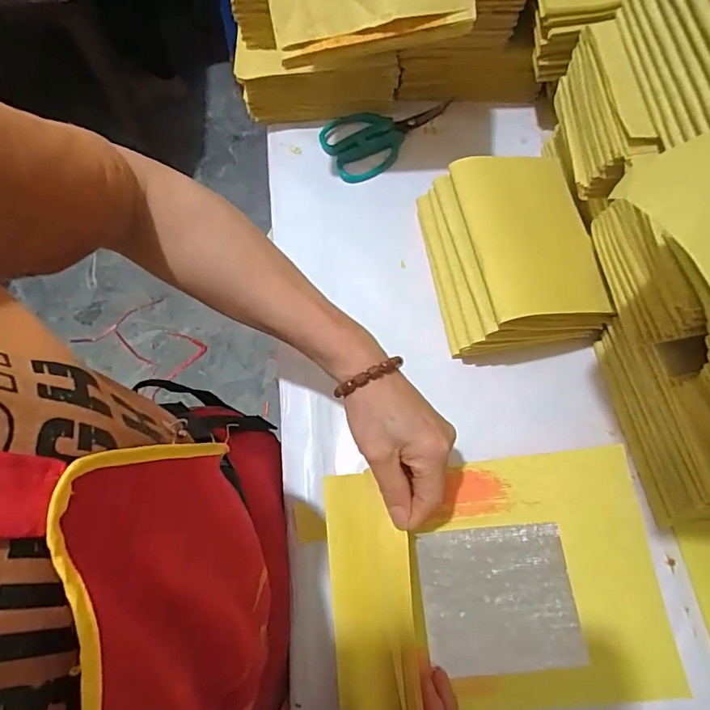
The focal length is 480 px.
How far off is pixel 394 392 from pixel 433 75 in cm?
39.5

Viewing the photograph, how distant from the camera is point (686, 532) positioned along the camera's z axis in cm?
39.1

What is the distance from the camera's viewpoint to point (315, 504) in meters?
0.406

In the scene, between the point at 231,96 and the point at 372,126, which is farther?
the point at 231,96

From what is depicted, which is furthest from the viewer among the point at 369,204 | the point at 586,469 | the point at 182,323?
the point at 182,323

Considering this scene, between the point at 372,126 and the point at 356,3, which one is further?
the point at 372,126

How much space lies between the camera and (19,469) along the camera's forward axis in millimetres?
154

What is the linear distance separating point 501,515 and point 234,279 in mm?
255

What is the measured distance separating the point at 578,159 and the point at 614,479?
263 millimetres

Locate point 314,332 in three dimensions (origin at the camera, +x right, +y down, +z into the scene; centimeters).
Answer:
(-2.6, -1.5, 31.8)

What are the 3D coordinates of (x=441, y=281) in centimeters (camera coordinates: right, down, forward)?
(7.9, -6.7, 44.6)

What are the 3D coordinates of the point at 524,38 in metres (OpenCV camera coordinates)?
(0.171, -0.319, 0.489)

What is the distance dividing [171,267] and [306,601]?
269 mm

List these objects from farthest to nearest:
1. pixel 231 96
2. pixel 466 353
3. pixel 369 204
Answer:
pixel 231 96, pixel 369 204, pixel 466 353

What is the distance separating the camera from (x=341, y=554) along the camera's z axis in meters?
0.344

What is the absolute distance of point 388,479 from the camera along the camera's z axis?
0.316 meters

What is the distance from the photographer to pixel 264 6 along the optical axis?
0.466m

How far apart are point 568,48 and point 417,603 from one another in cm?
48.9

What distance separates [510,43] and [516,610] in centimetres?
52.1

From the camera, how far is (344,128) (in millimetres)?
547

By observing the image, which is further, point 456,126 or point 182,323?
point 182,323

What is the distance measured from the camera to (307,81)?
51.3 cm

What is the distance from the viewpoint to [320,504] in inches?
16.04
